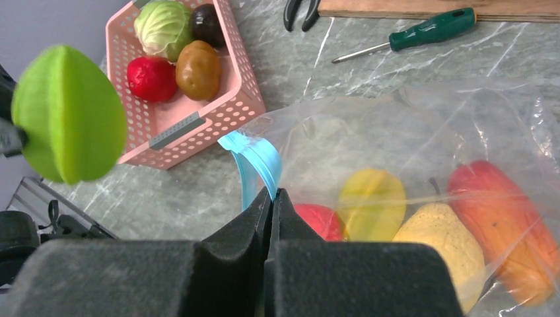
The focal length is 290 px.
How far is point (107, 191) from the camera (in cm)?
49.1
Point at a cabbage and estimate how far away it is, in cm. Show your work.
Location: (162, 30)
Endpoints: (136, 33), (189, 29)
Apparent span = √((189 − 136)² + (33 − 29)²) = 53 px
Real span ≈ 8.4 cm
Distance = focal length × real span ÷ apparent span = 290 × 8.4 ÷ 53 = 46.0 cm
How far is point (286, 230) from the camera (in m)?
0.088
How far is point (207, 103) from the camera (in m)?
0.446
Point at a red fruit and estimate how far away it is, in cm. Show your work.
Location: (150, 72)
Endpoints: (152, 56), (152, 101)
Apparent span = 101 − 56 = 45 px
Real span ≈ 6.8 cm
Distance = focal length × real span ÷ apparent span = 290 × 6.8 ÷ 45 = 43.8 cm
